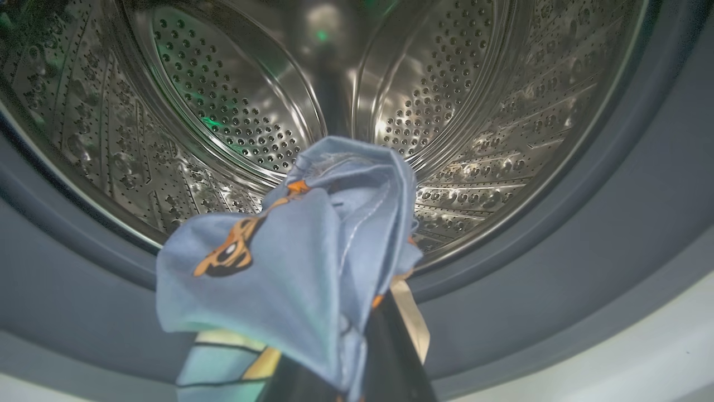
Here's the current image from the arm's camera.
(1) What is the depth value of the grey gasket at pixel (x=585, y=252)? Answer in cm.
Solution: Approx. 13.4 centimetres.
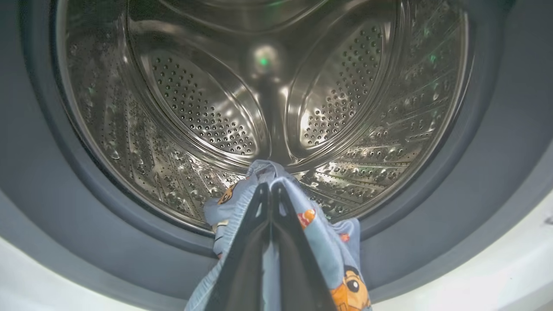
(2) What is the depth value of the spot at pixel (x=484, y=92)? Answer in cm.
Solution: Approx. 15.0 centimetres.
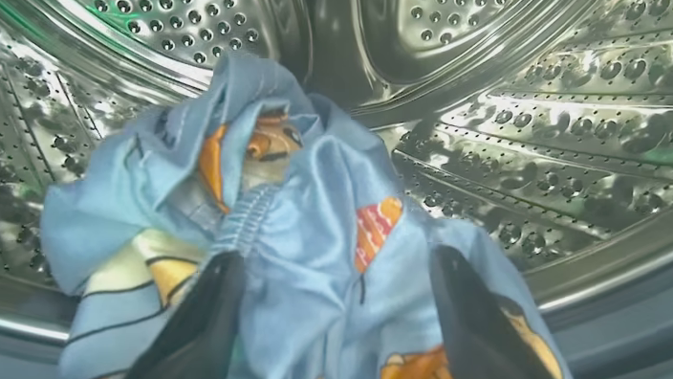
(3) What is the depth value of the spot at pixel (x=656, y=335)? Answer in cm.
Solution: Approx. 13.1 centimetres.
